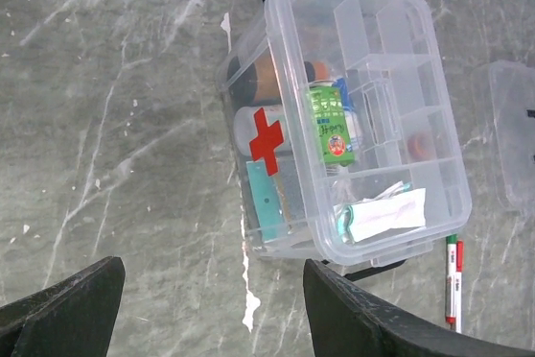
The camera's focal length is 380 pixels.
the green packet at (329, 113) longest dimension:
5.8 centimetres
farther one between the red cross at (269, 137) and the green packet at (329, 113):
the red cross
